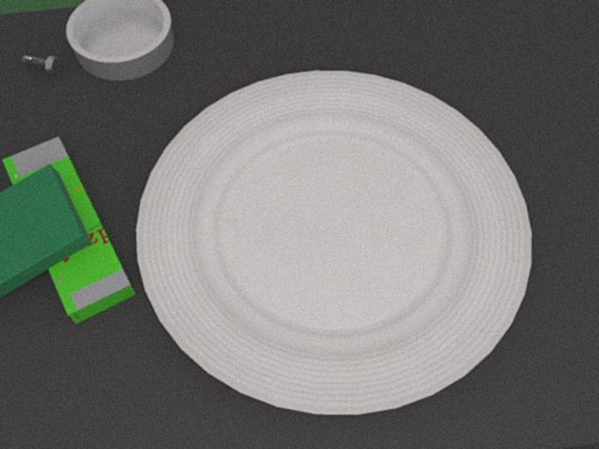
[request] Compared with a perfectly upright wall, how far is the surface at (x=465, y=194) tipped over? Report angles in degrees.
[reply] 76°
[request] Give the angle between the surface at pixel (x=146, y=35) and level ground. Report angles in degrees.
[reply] 0°
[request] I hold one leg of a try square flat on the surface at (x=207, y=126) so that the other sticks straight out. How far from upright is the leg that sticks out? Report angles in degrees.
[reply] 10°
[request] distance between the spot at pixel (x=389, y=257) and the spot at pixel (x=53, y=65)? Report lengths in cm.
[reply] 24.8 centimeters
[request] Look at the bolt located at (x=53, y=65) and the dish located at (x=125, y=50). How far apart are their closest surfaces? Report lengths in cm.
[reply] 1.1 centimeters
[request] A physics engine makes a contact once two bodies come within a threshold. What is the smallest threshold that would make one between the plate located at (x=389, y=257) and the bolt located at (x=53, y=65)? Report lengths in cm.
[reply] 10.5 centimeters
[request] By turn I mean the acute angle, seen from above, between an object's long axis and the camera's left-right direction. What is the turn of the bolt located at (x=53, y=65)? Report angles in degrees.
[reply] 14°
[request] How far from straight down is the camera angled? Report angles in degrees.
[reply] 30°
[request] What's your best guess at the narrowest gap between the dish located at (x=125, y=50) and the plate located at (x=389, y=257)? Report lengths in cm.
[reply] 5.8 centimeters
